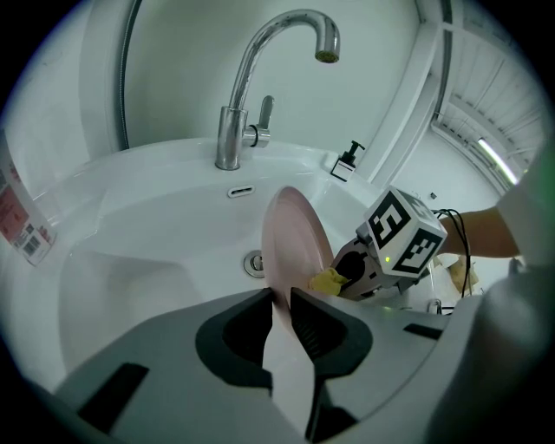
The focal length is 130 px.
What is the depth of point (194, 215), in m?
0.193
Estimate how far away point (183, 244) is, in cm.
20.2
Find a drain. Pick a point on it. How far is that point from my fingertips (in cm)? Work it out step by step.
Where the fingertips would meet: at (288, 283), depth ≈ 11.0 cm
Drain: at (252, 264), depth ≈ 26.6 cm
Ahead = object depth − fingertip depth = 26.6 − 11.0 = 15.6 cm
Right of the fingertips ≈ -6.4 cm
Down from the fingertips ≈ 3.3 cm
Straight-line distance = √(ahead² + right² + down²) = √(15.6² + (-6.4)² + 3.3²) = 17.2 cm
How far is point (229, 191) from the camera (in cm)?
21.4
